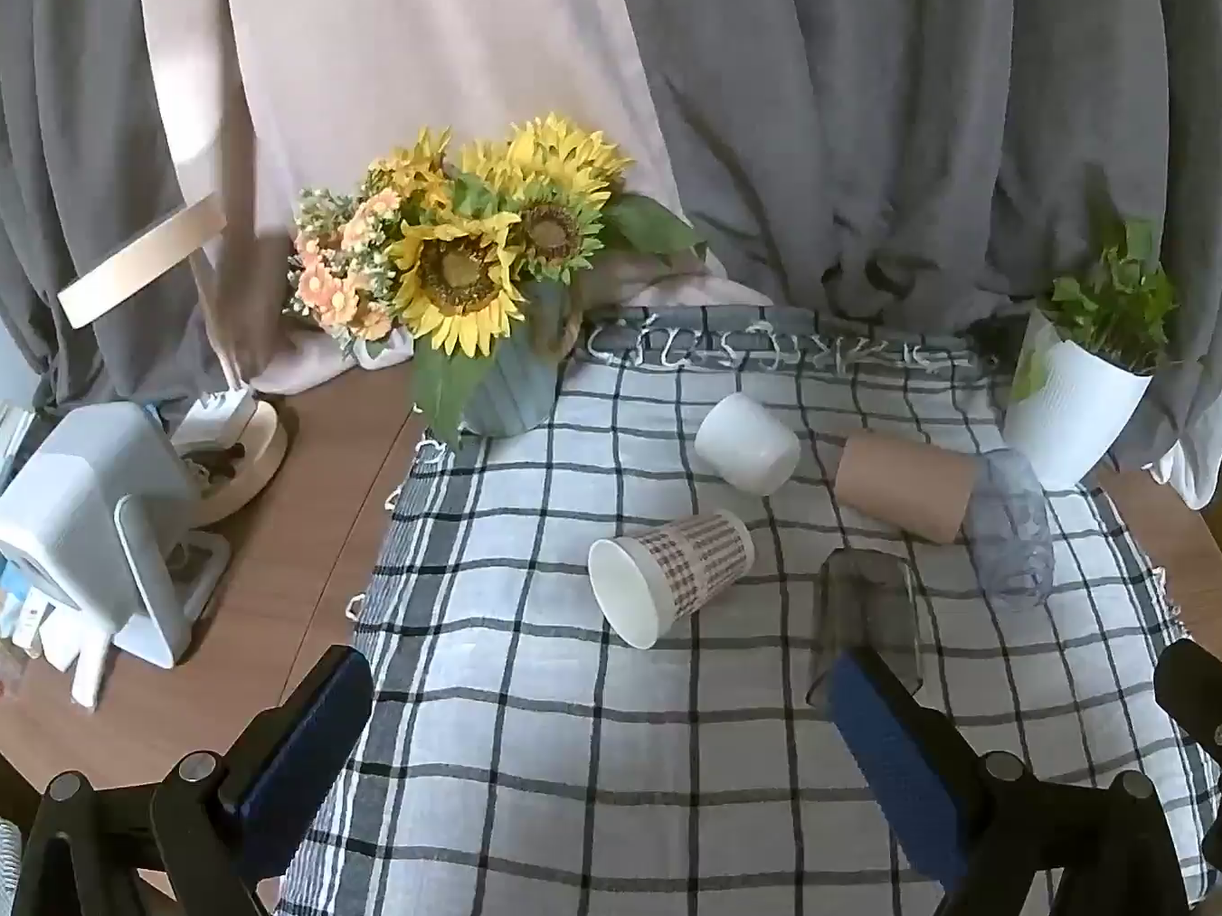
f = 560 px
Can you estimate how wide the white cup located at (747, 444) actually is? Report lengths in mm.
about 83 mm
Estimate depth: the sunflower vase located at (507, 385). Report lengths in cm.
about 46.1 cm
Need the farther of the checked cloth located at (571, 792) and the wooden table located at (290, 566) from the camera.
the wooden table
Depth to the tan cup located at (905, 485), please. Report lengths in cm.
about 36.9 cm
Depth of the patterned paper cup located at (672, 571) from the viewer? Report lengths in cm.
about 32.1 cm
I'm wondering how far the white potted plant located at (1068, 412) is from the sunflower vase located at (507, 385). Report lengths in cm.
about 50.4 cm
